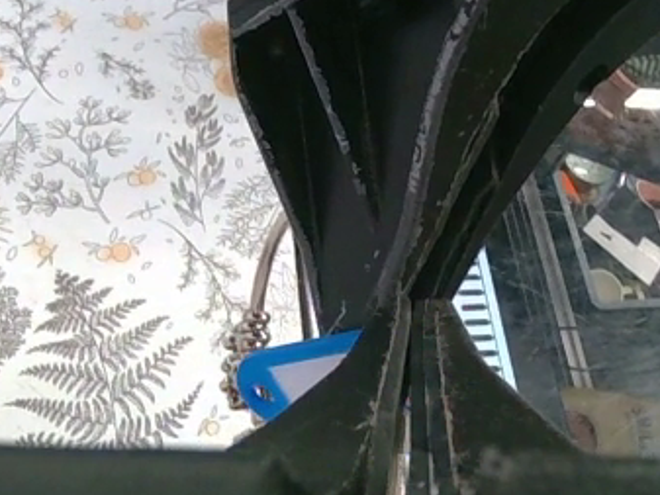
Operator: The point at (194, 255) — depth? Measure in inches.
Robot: About 19.6 in from the camera.
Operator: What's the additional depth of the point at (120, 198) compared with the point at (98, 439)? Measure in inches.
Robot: The point at (120, 198) is 2.9 in farther back.
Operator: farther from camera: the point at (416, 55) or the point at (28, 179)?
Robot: Farther: the point at (28, 179)
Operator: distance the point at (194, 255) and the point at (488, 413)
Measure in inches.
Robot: Around 16.6 in.
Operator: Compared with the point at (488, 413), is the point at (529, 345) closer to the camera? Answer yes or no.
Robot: no
